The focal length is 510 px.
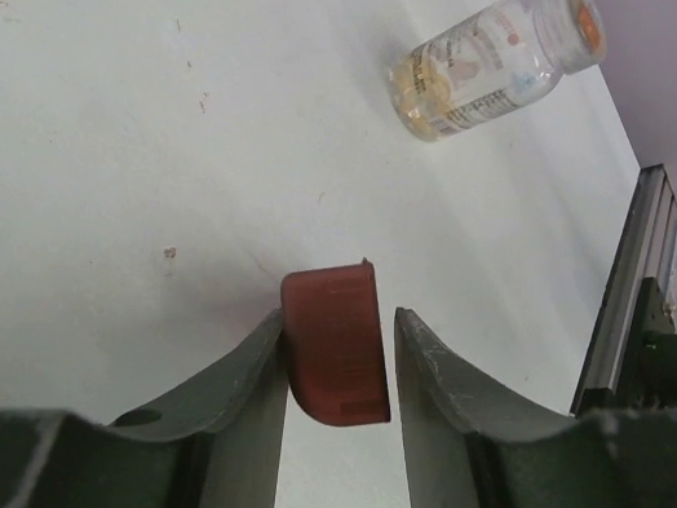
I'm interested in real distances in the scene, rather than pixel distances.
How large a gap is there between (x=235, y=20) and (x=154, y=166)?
77mm

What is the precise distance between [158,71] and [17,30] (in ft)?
0.139

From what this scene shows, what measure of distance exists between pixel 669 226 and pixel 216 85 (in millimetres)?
592

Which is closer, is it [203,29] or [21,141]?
[21,141]

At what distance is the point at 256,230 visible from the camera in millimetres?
193

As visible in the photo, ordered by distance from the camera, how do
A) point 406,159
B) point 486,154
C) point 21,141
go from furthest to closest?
point 486,154 → point 406,159 → point 21,141

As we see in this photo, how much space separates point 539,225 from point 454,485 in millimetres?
324

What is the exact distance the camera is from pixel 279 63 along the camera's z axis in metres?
0.215

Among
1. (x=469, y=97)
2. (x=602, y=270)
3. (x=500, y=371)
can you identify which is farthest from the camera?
(x=602, y=270)

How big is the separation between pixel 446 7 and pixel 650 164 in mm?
440

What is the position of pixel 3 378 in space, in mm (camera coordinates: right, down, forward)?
(-86, 32, 131)

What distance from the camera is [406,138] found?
26.9cm

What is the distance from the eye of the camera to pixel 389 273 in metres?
0.241

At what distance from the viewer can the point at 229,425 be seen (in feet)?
0.245

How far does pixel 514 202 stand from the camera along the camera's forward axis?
0.342 metres

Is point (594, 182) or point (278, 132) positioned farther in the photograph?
point (594, 182)

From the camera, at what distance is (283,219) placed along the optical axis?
203mm

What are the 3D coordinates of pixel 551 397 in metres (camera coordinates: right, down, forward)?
(0.140, 0.094, 0.330)

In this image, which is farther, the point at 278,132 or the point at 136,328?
the point at 278,132

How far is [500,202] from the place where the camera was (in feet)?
1.079

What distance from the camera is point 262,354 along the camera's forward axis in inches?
4.42

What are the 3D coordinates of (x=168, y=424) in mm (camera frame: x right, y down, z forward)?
(-25, 25, 76)

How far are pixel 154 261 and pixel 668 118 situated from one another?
2.076ft
